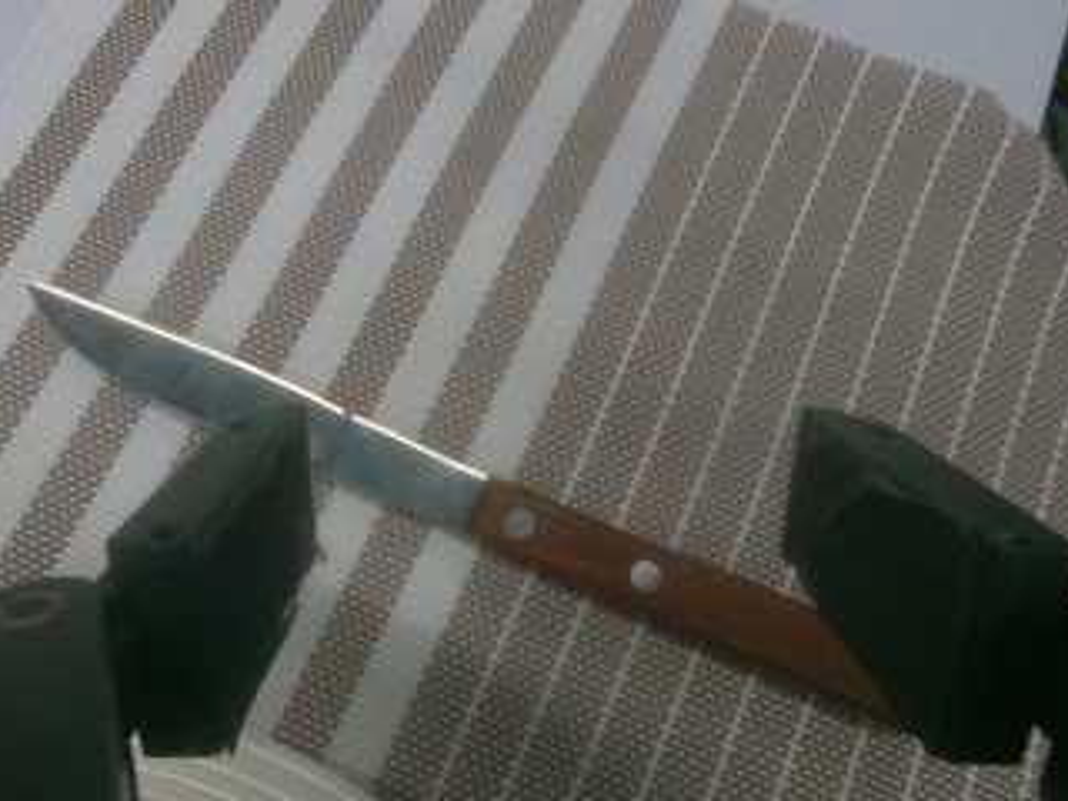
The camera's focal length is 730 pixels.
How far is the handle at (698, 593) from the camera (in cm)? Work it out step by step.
Physical size ≈ 1.5 cm
Endpoints: (682, 630), (709, 569)
Apparent size = √((709 − 682)² + (630 − 569)²) = 67 px
Distance = focal length × physical size ÷ apparent size = 730 × 1.5 ÷ 67 = 16.3 cm
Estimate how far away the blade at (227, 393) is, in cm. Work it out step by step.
Physical size ≈ 11.1 cm
Endpoints: (42, 309), (473, 506)
Apparent size = √((473 − 42)² + (506 − 309)²) = 474 px
Distance = focal length × physical size ÷ apparent size = 730 × 11.1 ÷ 474 = 17.1 cm
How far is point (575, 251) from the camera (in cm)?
18.0
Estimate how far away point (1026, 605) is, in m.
0.066
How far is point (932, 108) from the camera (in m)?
0.195
